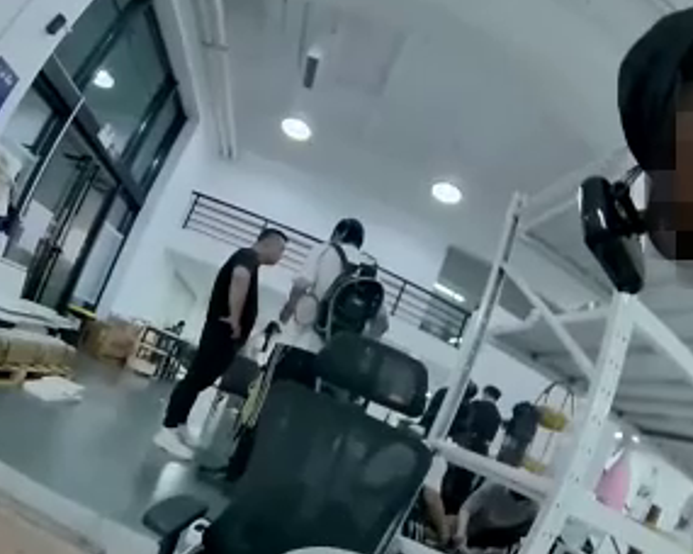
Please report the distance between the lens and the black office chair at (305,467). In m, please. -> approximately 0.90 metres
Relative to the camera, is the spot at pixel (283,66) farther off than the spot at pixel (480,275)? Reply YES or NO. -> NO
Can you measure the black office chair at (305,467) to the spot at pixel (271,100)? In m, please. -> approximately 6.28 metres
